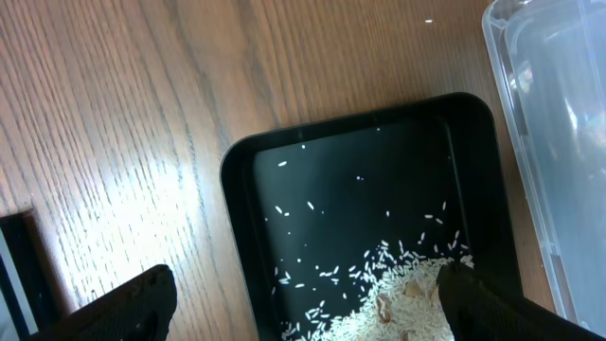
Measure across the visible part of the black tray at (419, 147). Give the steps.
Real size ≈ 19.1 cm
Edge pixels: (235, 240), (504, 190)
Size in the image = √((504 − 235)² + (240 − 190)²) = 274 px
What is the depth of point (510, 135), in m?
0.250
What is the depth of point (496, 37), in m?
0.246
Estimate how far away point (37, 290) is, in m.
0.216
